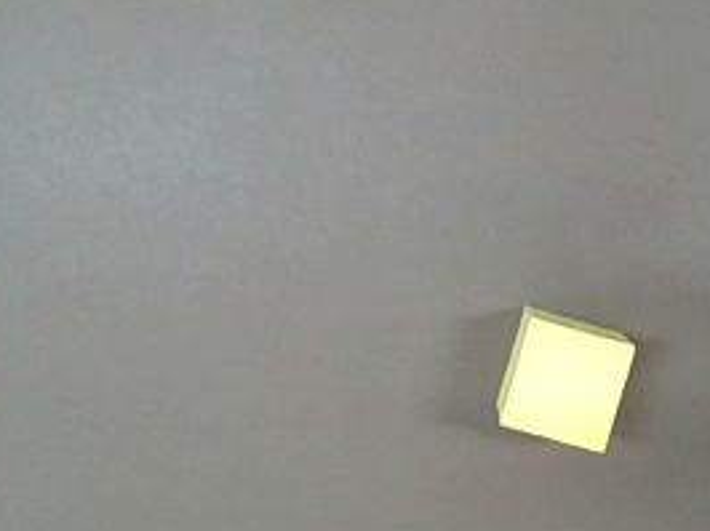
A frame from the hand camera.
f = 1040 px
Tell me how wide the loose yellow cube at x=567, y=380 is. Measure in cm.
6.6
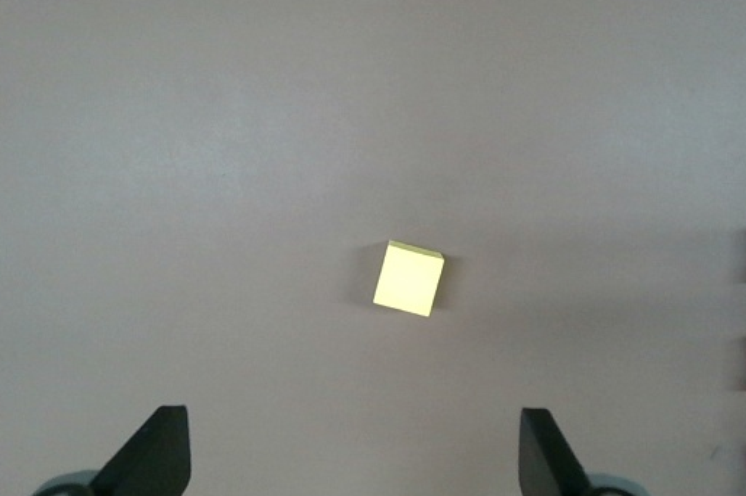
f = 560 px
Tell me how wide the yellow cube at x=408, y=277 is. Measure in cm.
6.0
